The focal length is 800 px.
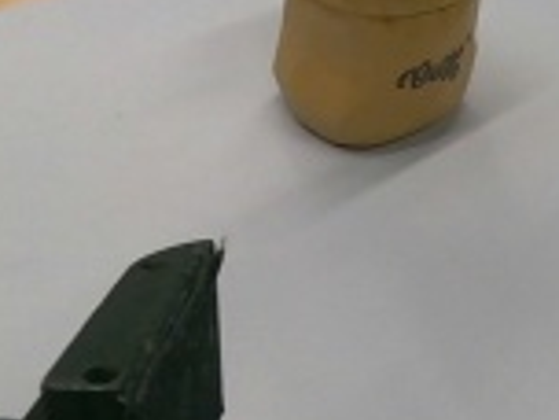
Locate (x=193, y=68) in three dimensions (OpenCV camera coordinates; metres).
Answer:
(-0.039, -0.065, 0.377)

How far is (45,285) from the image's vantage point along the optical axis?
0.920 ft

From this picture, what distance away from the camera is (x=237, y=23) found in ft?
1.33

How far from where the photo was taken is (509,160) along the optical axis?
12.74 inches

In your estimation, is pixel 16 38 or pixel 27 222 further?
pixel 16 38

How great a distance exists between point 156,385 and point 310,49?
25.3 cm

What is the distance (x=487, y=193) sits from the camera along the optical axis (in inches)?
12.16

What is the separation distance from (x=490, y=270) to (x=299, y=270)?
0.223ft

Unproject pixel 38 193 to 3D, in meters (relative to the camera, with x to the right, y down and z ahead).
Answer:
(-0.091, -0.006, 0.315)

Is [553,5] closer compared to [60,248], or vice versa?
[60,248]

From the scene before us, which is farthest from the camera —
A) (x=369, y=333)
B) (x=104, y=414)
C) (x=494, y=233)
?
(x=494, y=233)

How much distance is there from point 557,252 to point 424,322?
0.06 m

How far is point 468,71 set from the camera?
332 millimetres

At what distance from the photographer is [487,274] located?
278 mm

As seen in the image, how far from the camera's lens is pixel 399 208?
30.4cm

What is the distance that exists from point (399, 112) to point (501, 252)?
0.07m

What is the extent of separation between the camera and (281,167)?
324mm

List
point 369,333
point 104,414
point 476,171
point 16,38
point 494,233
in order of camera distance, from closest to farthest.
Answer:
point 104,414 → point 369,333 → point 494,233 → point 476,171 → point 16,38

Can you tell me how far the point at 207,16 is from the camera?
16.22 inches

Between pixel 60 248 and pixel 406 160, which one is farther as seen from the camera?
pixel 406 160

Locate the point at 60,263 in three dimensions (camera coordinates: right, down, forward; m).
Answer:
(-0.076, 0.019, 0.287)

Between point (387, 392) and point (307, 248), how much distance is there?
0.221 feet

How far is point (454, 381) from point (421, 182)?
3.75 inches
